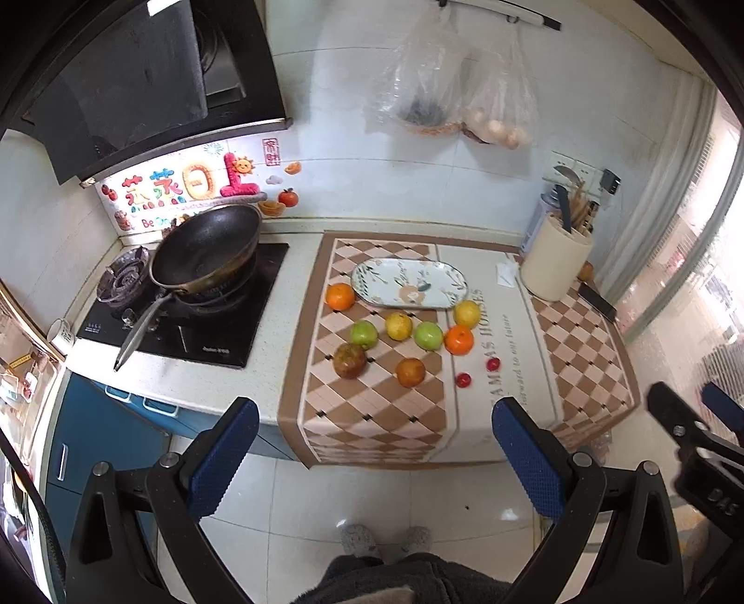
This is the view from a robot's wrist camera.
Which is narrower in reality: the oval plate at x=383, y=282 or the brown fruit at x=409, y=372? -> The brown fruit.
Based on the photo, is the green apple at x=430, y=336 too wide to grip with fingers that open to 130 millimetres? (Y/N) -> N.
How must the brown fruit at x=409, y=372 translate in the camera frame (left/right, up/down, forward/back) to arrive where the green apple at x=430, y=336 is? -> Right 48 millimetres, up 59 millimetres, forward 58 millimetres.
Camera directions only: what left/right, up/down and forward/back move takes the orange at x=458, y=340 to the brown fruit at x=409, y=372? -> Left 106 millimetres, down 50 millimetres, back 58 millimetres.
